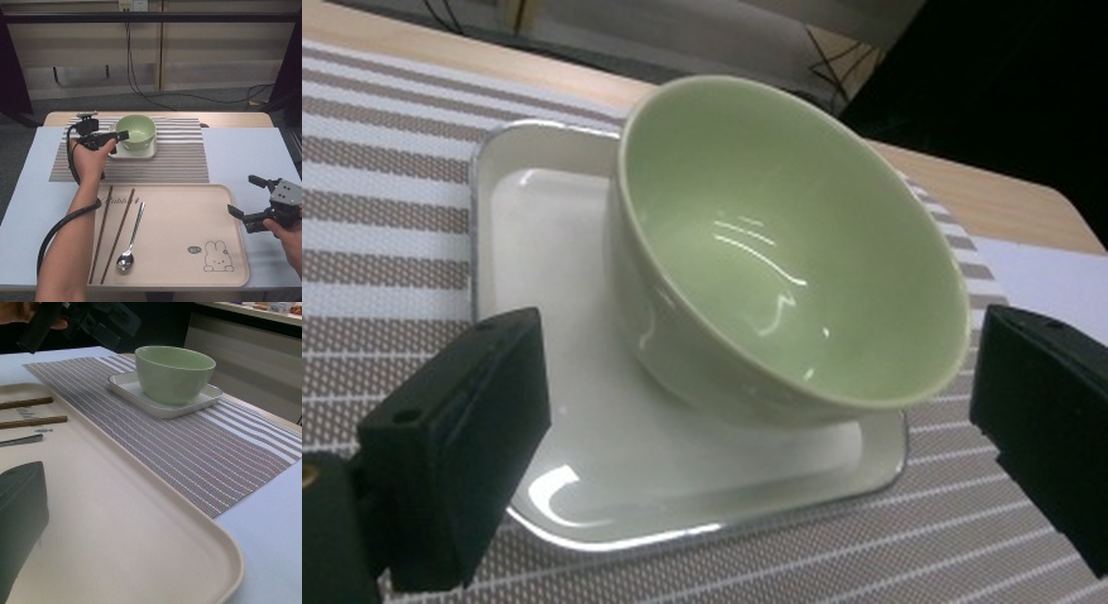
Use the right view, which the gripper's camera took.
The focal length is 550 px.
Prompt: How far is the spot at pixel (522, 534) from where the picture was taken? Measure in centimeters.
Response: 14.5 cm

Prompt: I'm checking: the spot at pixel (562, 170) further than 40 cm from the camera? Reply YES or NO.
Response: NO

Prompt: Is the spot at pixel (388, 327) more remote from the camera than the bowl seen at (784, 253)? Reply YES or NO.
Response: NO

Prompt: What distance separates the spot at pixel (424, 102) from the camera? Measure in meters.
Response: 0.215 m

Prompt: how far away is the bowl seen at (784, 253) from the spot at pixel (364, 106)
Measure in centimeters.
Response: 16.6 cm

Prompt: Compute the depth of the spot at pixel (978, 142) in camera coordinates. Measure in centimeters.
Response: 136.1 cm

